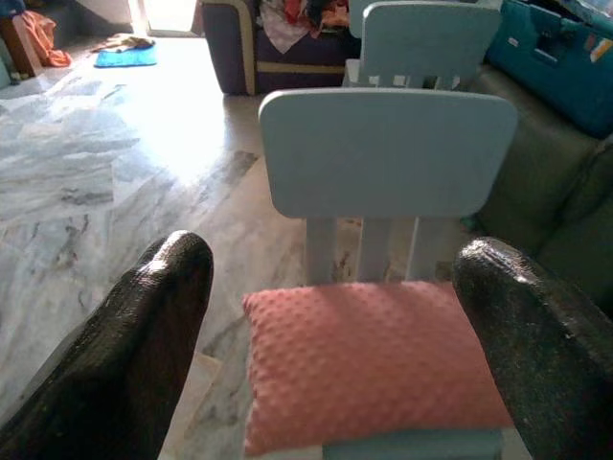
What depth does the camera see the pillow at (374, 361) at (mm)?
It's 510 mm away.
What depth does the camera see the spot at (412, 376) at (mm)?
It's 500 mm away.
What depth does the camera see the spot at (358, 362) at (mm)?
It's 510 mm away.
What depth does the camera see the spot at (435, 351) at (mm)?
It's 522 mm away.
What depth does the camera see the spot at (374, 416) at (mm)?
It's 481 mm away.
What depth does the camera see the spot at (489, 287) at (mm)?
It's 86 mm away.
